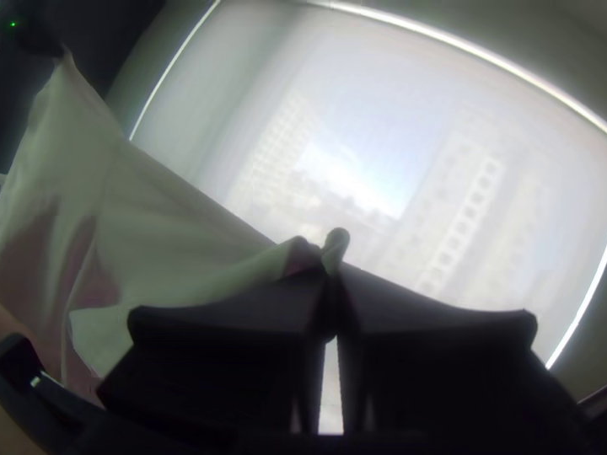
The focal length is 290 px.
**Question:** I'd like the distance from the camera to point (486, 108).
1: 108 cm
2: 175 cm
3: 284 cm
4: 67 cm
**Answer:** 4

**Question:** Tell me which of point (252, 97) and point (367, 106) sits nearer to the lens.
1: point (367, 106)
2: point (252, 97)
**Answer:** 1

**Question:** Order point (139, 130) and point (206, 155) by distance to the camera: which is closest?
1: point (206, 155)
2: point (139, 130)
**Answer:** 1

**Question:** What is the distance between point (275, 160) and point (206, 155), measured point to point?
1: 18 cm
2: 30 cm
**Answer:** 2

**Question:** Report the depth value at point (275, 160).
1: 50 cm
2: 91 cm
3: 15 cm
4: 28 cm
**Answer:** 2

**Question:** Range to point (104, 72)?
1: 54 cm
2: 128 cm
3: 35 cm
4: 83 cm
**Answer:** 2

